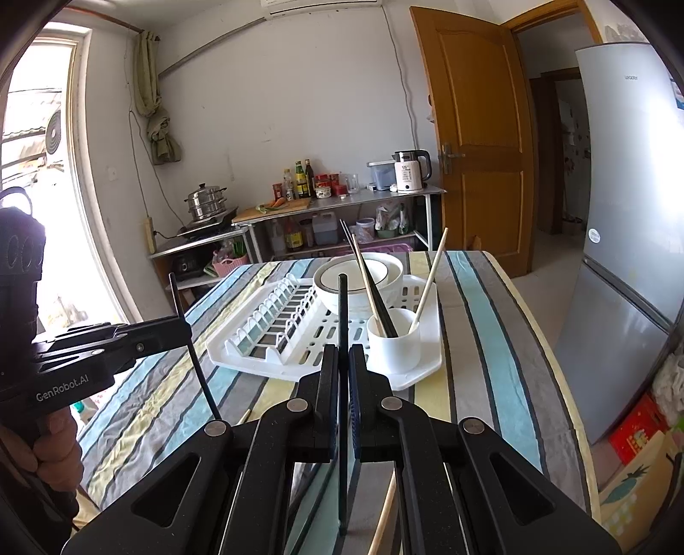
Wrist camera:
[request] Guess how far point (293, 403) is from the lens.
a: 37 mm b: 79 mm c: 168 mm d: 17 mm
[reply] b
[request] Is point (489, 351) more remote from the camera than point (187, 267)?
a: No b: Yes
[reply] a
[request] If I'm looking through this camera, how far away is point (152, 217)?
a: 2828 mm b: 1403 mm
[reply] b
